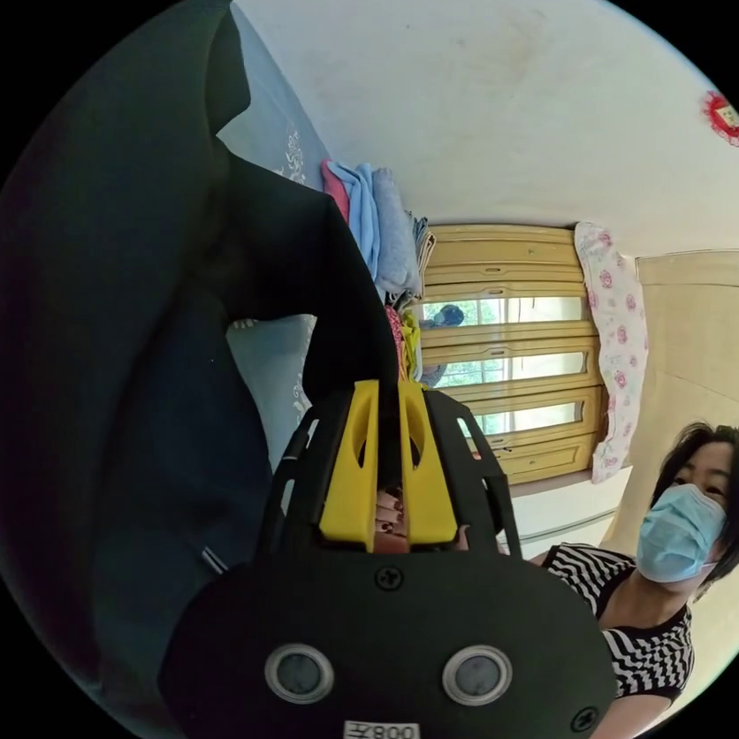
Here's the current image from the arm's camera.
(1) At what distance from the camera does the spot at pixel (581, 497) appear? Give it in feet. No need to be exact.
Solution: Around 6 feet
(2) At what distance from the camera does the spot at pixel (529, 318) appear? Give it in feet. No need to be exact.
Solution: Around 6 feet
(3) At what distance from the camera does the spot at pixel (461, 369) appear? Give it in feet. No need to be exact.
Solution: Around 6 feet
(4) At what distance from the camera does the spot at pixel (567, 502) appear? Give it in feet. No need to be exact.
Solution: Around 6 feet
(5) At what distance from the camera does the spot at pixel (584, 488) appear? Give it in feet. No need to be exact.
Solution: Around 6 feet
